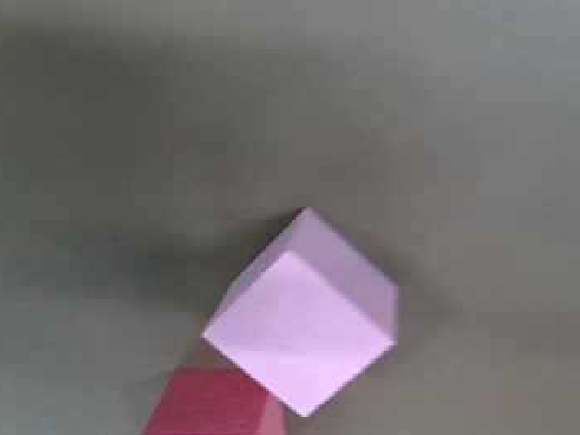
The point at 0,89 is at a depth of 0.321 meters.
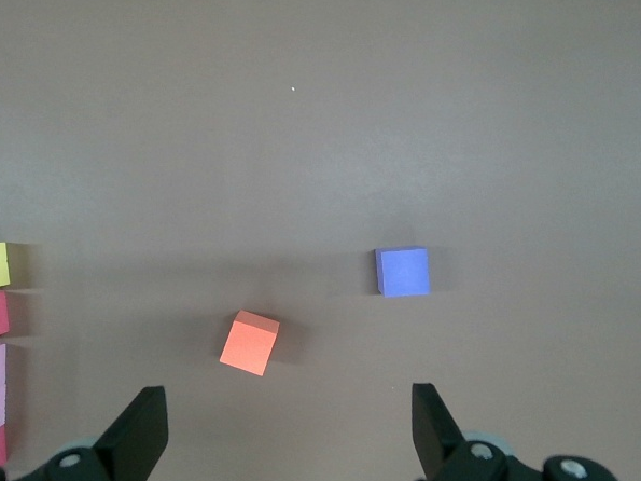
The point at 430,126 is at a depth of 0.584 meters.
